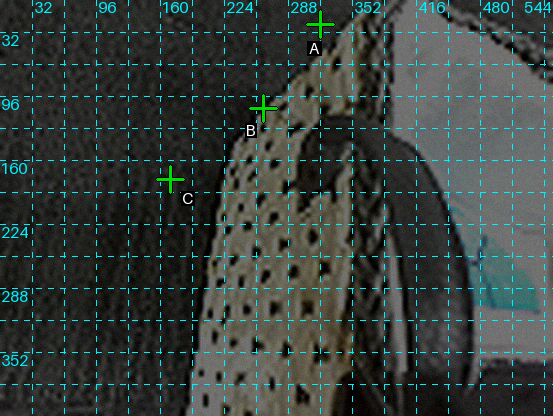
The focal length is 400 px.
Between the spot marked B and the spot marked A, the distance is 11.8 cm.
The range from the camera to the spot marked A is 38.2 cm.
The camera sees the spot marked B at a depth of 33.3 cm.
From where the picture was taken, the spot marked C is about 28.9 cm away.
